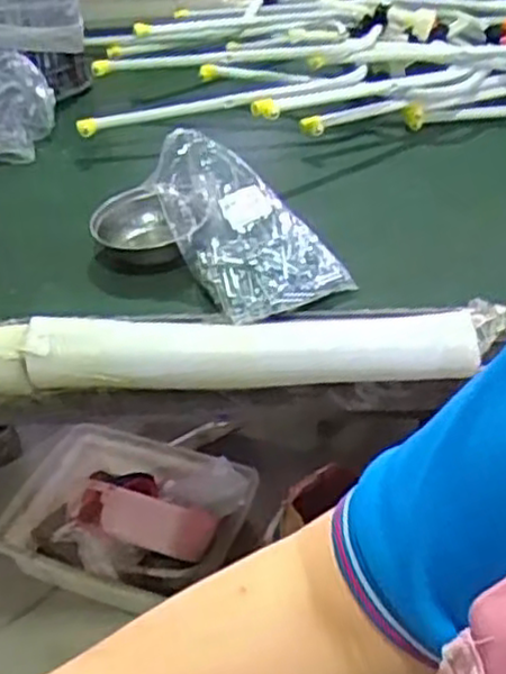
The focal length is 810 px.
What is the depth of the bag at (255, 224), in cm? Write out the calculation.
Opposite edges: (171, 131), (320, 300)
Real size ~ 26.0 cm
Size in pixels = sqrt((320 - 171)**2 + (300 - 131)**2) = 225 px
Depth = focal length * real size / size in pixels = 810 * 26.0 / 225 = 93.6 cm
